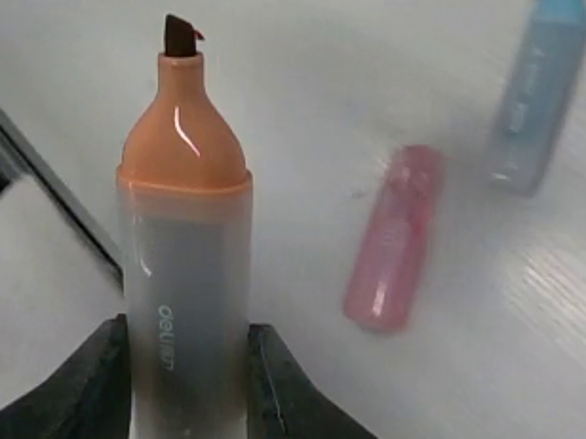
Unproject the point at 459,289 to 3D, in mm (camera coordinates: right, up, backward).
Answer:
(70, -30, -323)

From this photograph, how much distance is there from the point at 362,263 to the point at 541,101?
10.0cm

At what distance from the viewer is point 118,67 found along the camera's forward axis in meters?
0.468

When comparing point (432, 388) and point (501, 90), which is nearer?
point (432, 388)

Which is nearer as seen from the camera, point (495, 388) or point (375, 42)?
point (495, 388)

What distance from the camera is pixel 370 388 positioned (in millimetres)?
326

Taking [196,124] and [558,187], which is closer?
[196,124]

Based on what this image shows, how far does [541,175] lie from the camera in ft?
1.058

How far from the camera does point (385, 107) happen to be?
368mm

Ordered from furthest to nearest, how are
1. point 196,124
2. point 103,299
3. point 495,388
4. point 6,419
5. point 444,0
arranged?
1. point 103,299
2. point 444,0
3. point 495,388
4. point 196,124
5. point 6,419

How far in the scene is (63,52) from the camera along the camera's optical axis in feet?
1.641

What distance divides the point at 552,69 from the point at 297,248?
0.448ft

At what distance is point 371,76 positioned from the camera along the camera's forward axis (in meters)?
0.377

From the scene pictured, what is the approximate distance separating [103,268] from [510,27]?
0.243 m

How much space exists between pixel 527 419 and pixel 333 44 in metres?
0.207

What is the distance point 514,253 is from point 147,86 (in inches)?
9.58

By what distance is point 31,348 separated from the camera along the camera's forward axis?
0.419 meters

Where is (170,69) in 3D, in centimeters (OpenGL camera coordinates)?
(-1.9, 2.3, -11.5)

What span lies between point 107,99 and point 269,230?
159 mm

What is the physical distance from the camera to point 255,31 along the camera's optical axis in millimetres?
423

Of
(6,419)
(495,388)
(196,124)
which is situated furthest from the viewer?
(495,388)

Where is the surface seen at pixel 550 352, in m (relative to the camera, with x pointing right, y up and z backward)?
(0.099, -0.052, -0.298)

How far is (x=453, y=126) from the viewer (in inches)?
13.69
